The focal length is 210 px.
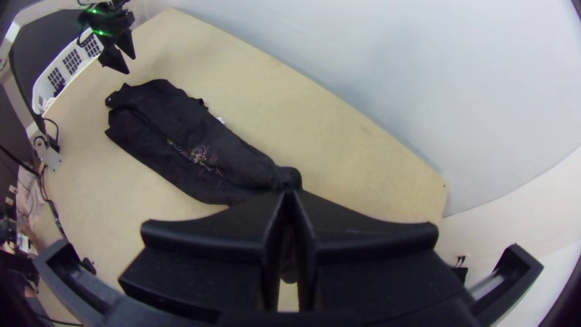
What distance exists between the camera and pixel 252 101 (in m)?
0.479

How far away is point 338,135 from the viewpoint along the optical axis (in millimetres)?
474

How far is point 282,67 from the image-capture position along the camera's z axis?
0.549 meters

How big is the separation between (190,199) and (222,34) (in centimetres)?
51.3

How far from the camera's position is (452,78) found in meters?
0.352

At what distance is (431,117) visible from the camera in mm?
459

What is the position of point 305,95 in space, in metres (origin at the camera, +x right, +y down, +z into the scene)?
(0.037, -0.109, 0.515)

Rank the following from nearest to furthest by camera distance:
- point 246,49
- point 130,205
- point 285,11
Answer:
point 130,205, point 285,11, point 246,49

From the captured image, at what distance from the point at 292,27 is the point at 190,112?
1.137ft

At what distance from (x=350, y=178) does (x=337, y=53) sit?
31.6 centimetres

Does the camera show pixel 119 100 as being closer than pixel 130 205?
No

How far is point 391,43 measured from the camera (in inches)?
15.54

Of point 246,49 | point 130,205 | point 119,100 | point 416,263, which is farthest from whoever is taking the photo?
point 246,49

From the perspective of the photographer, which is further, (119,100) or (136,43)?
(136,43)

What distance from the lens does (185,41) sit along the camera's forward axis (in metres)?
0.549

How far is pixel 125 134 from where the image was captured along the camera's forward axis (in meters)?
0.359

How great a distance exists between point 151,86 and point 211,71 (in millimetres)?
165

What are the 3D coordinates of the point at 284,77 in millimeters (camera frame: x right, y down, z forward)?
(-18, -162, 532)

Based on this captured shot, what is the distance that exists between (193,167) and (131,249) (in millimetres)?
227

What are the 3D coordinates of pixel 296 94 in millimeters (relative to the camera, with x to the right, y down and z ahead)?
(13, -111, 512)

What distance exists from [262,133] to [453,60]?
0.458 metres

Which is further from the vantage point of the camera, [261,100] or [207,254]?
[261,100]

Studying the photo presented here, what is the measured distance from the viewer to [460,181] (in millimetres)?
523
